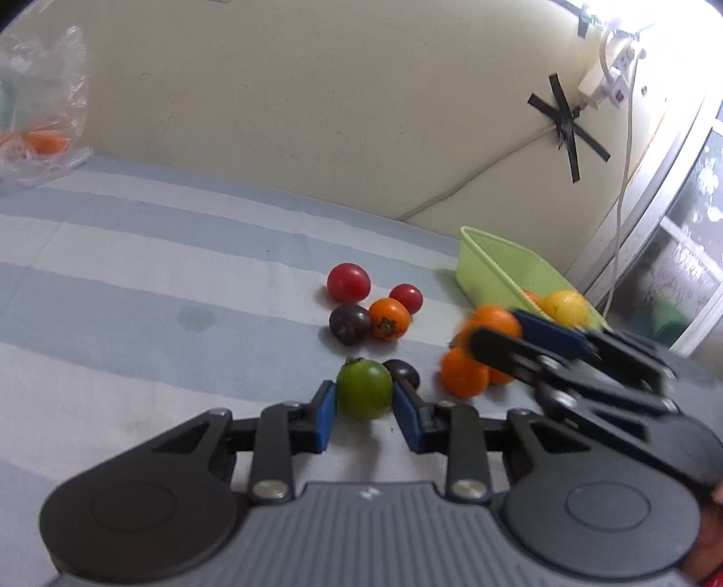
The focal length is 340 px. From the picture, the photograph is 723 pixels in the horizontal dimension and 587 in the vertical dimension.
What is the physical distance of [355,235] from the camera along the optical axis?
346 mm

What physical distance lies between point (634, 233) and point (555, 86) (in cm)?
36.5

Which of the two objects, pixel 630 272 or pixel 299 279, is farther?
pixel 630 272

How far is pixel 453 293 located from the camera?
1.081ft

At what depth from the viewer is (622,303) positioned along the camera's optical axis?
21.92 inches

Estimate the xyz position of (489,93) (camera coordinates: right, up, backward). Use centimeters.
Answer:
(15.3, 28.3, -35.1)

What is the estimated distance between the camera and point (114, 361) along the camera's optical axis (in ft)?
0.409

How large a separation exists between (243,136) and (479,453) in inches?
15.06

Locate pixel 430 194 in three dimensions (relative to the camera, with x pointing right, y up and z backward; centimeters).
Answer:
(8.2, 16.1, -44.3)

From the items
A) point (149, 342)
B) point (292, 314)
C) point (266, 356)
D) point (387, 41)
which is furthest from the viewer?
point (387, 41)

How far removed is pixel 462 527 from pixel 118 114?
17.50 inches

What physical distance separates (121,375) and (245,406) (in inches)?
2.49

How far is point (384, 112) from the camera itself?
348 mm

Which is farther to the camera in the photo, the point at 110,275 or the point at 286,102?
the point at 286,102

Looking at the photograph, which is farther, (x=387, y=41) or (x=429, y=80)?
(x=429, y=80)

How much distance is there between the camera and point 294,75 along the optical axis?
29.2 cm

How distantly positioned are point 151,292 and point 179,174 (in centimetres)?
21.3

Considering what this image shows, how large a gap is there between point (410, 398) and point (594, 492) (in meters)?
0.081

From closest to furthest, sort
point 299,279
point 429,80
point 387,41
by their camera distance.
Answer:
point 299,279, point 387,41, point 429,80

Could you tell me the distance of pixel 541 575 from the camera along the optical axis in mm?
36

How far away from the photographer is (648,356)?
14.0 cm

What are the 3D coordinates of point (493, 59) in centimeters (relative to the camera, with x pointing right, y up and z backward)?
(15.5, 31.9, -31.8)

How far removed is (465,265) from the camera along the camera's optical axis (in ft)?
1.093
